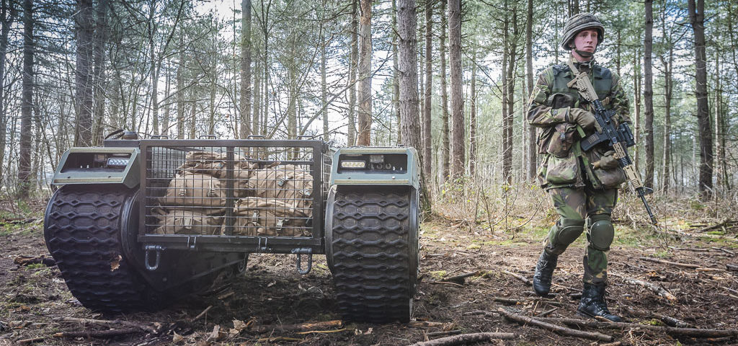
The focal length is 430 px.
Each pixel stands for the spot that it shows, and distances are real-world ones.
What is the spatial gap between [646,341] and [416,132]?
15.8ft

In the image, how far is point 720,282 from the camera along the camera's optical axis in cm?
387

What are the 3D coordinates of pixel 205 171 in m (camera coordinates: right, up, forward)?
(-1.15, 0.01, 3.03)

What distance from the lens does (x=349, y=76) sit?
7.14 m

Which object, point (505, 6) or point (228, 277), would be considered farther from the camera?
point (505, 6)

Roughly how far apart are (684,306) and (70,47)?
53.3ft

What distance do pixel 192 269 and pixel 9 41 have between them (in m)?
14.7

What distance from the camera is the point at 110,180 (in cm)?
273

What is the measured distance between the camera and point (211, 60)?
798cm

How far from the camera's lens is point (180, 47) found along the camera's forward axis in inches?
314

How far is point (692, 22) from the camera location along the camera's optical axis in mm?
12523

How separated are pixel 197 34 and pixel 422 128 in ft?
29.8

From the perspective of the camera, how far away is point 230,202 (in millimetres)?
2912

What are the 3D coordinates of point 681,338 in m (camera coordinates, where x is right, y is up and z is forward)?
(1.91, -1.01, 2.62)

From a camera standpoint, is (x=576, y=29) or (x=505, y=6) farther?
(x=505, y=6)

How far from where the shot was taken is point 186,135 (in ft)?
29.2

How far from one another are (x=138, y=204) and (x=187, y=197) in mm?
329

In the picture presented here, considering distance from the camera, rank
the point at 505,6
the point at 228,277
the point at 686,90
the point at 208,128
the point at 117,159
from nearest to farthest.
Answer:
the point at 117,159 < the point at 228,277 < the point at 208,128 < the point at 505,6 < the point at 686,90

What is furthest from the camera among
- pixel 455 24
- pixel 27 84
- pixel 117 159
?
pixel 27 84

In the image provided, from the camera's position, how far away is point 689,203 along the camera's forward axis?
8.29m

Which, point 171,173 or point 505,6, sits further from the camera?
point 505,6

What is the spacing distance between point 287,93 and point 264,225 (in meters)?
4.40

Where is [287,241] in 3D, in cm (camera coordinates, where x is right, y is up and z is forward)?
(-51, -43, 269)
